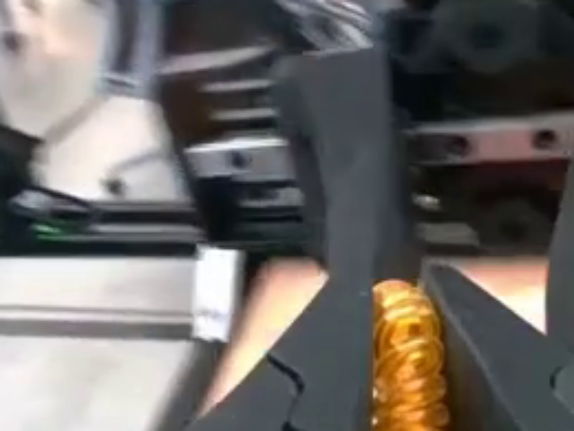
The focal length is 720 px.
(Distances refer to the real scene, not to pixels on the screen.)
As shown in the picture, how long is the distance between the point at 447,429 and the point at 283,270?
1.668ft

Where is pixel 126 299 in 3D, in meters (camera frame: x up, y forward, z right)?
(-0.232, 2.066, -0.445)

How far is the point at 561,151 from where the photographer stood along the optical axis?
164 millimetres

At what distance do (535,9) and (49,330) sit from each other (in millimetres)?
1978

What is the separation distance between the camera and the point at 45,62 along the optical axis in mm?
4174

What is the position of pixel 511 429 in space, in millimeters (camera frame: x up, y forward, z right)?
(-20, 67, 21)

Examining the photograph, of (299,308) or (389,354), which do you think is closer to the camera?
(389,354)

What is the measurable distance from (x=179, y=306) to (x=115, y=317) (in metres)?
0.17

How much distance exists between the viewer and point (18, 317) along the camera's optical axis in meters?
2.06

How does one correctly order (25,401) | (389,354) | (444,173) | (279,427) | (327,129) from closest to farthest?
(279,427) < (389,354) < (327,129) < (444,173) < (25,401)

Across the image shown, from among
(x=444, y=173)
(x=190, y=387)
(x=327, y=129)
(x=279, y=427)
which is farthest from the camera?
(x=190, y=387)

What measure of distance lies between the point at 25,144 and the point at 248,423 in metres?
0.65

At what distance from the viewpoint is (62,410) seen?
1703 millimetres

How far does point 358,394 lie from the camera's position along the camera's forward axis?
68mm

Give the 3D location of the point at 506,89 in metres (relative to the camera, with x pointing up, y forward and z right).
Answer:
(0.030, 0.169, 0.053)

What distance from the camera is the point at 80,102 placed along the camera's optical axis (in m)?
3.49

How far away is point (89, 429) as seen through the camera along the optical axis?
1.63 m

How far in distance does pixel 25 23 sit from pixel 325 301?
4.92m

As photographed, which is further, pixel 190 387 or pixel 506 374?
pixel 190 387

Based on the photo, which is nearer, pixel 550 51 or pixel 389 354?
pixel 389 354

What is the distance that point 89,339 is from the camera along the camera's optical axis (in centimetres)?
193.1

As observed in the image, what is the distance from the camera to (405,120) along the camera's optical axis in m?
0.18

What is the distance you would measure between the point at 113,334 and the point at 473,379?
192.8 cm
